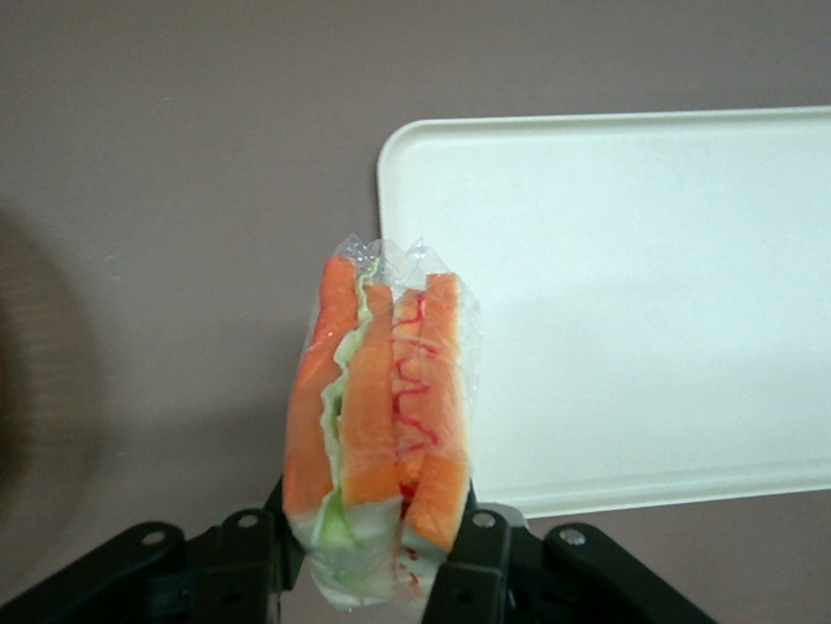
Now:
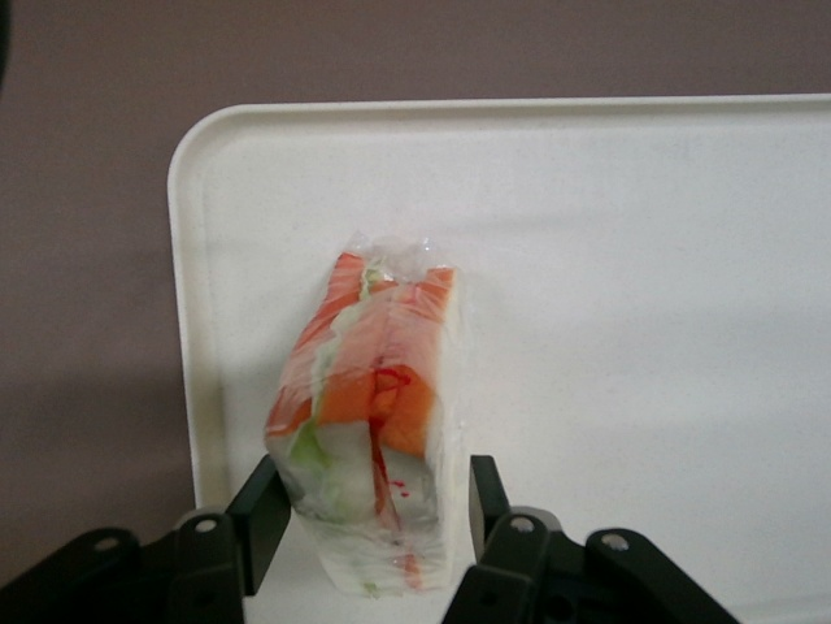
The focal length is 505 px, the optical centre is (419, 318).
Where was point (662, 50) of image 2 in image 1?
[690, 77]
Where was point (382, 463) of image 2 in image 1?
moved
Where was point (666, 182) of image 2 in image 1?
[693, 166]
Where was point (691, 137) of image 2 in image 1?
[710, 135]
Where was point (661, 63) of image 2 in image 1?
[689, 86]
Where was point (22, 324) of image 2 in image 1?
[278, 258]
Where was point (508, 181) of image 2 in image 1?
[586, 166]
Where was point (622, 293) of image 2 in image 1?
[664, 241]
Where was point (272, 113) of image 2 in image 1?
[436, 123]
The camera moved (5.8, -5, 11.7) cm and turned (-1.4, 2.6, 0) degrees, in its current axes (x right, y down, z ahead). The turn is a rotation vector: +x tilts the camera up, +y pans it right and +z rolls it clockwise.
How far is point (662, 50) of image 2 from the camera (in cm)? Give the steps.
In image 1: (690, 77)
Lens distortion: small
With the camera's turn undone = (690, 77) rotated by (1.4, -2.6, 0) degrees = (664, 67)
Shift in y = 67 - 50 = 17 px
Pixels from centre = 67 - 318 = -251 px
Depth = (focal length × move down - pixels from centre × move ahead) / shift = (505 × (-5) - (-251) × 11.7) / 17 = (-2525 - (-2936.7)) / 17 = 411.7 / 17 = 24.2 cm
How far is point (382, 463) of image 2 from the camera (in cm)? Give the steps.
In image 1: it moved, so can't triangulate
Estimated depth ≈ 12.3 cm
